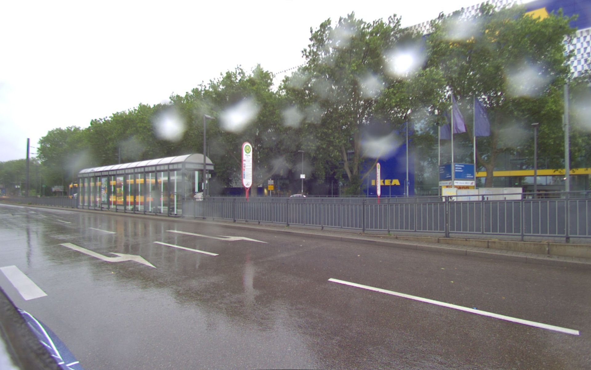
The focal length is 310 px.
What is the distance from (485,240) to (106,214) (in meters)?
20.5

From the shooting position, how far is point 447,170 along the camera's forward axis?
30.4 m

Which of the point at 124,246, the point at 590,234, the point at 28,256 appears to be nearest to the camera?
the point at 590,234

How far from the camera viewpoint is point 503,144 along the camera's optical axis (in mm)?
29641

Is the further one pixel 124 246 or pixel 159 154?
pixel 159 154

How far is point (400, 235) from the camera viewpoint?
7860mm

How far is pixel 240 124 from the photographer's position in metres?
38.3

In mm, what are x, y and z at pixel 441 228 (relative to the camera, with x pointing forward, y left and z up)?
(7239, -3543, -1025)

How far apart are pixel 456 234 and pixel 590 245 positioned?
2.25 metres

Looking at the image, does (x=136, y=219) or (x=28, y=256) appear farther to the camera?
(x=136, y=219)

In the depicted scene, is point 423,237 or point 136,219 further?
point 136,219

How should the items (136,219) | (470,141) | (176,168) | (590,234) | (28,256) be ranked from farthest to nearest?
(470,141), (136,219), (176,168), (28,256), (590,234)

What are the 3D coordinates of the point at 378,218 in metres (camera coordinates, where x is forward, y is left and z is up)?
(8.32, -2.37, -0.90)

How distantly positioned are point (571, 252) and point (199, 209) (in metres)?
12.3

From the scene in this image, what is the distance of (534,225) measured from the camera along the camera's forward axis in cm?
614

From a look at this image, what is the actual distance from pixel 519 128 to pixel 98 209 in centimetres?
3888

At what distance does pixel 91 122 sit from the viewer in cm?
6151

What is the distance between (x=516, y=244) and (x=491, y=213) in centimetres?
75

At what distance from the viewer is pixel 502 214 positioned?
6.50 metres

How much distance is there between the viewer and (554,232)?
597cm

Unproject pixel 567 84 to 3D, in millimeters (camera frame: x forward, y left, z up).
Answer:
(5908, -5327, 1852)

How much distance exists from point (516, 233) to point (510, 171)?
4883 centimetres

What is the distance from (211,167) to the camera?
1609 centimetres
